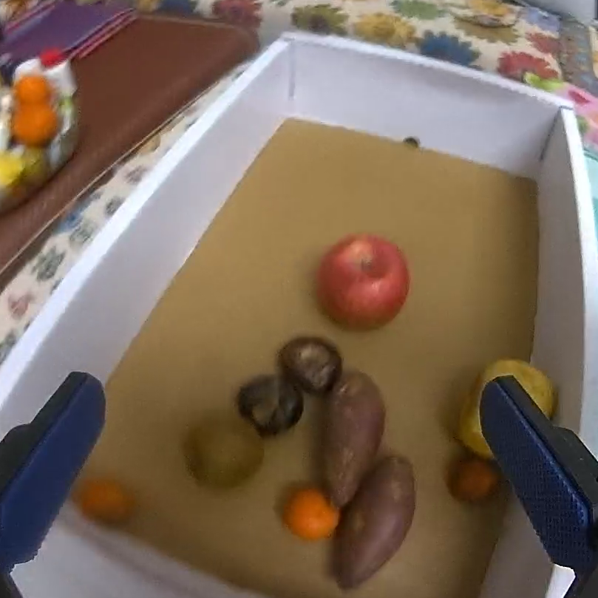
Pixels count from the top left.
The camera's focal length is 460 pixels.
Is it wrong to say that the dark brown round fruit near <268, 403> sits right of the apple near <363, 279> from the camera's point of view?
yes

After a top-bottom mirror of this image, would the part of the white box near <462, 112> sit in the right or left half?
right

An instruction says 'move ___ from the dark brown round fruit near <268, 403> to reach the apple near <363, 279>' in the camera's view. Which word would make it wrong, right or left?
left

